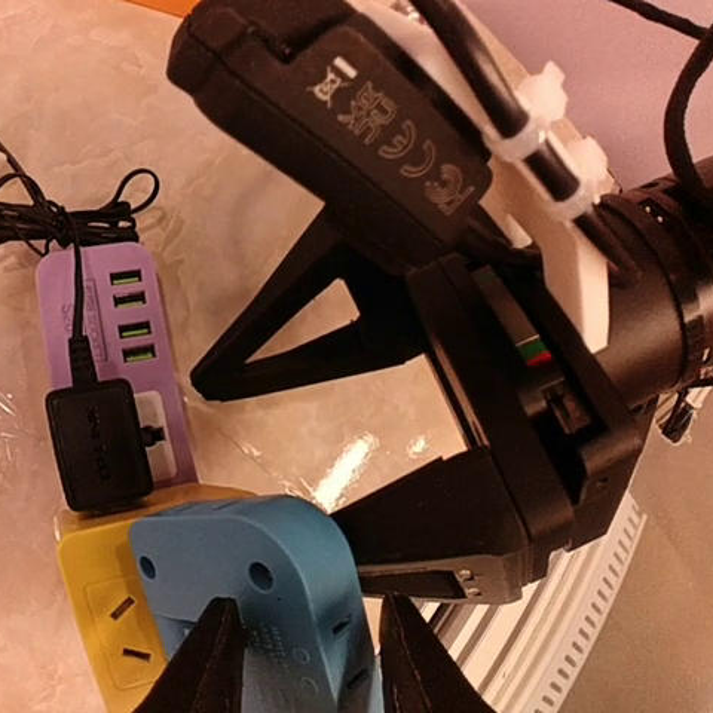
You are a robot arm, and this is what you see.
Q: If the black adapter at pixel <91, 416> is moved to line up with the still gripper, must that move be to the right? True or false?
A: True
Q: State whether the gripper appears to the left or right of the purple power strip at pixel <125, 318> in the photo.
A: Right
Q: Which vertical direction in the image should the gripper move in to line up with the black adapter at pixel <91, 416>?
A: Up
